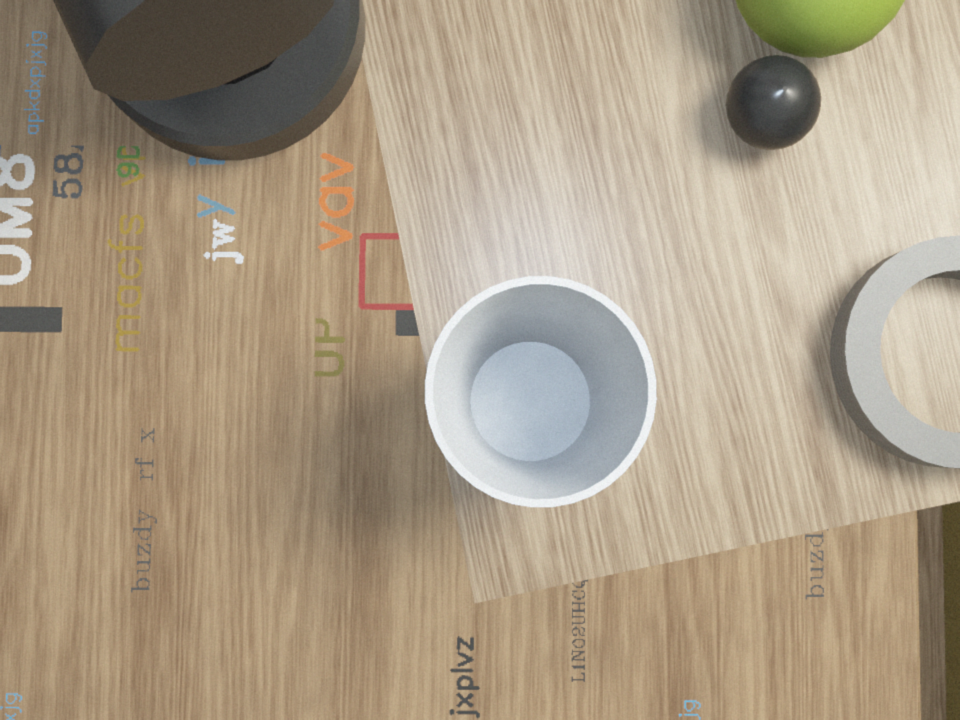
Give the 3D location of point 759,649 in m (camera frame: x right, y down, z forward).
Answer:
(0.133, 0.138, 0.551)

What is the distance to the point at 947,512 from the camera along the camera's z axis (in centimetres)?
141.6

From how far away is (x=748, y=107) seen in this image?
0.533 metres

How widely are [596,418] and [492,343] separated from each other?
5.9 centimetres

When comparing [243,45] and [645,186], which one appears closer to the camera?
[243,45]

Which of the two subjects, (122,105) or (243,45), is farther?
(122,105)

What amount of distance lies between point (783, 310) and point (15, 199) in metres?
0.380

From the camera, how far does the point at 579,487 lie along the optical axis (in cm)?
45.8

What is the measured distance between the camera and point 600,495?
55.6 cm

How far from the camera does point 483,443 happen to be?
21.32 inches

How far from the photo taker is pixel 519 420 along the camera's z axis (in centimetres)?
55.5

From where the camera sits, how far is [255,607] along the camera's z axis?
1.816 ft

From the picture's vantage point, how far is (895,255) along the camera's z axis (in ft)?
1.773

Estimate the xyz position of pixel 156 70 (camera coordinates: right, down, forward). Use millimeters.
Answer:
(-124, -111, 445)

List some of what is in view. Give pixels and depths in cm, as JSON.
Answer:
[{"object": "cup", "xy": [540, 391], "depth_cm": 55.6}]

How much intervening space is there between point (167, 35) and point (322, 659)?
29.4 centimetres

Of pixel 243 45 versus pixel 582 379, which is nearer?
pixel 243 45

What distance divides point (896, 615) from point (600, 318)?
21.9 centimetres
